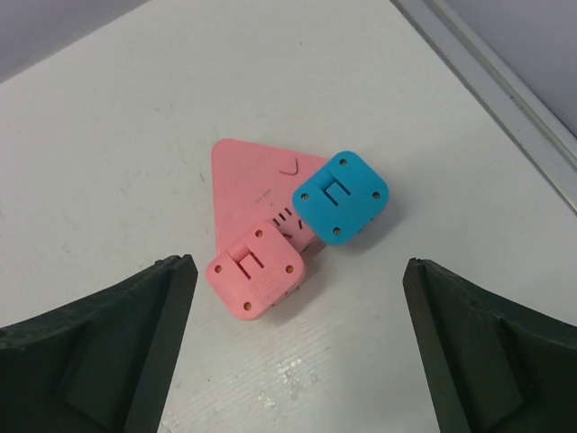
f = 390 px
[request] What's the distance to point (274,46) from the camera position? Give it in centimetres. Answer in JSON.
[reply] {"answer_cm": 42.5}
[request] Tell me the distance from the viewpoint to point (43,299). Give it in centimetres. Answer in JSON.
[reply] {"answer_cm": 38.4}
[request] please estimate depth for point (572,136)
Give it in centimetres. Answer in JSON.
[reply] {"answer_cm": 32.8}
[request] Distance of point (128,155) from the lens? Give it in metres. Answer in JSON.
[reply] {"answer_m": 0.420}
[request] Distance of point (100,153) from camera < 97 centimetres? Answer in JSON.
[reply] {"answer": true}
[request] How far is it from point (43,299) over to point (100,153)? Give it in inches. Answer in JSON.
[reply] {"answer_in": 6.2}
